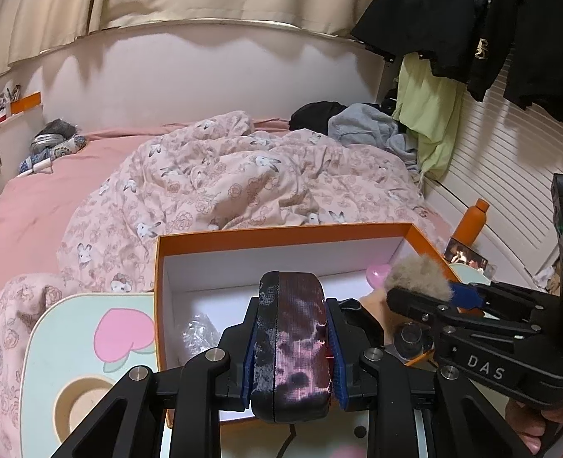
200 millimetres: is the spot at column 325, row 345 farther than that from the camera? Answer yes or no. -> No.
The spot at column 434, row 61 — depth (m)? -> It's roughly 0.632 metres from the lens.
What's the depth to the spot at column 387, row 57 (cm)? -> The spot at column 387, row 57 sits about 93.5 centimetres away.
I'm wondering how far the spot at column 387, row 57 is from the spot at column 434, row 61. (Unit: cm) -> About 37.8 centimetres, straight-line.
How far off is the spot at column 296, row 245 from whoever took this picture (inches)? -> Its depth is about 8.2 inches.
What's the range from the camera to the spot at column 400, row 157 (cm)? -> Looks like 98.4 centimetres.
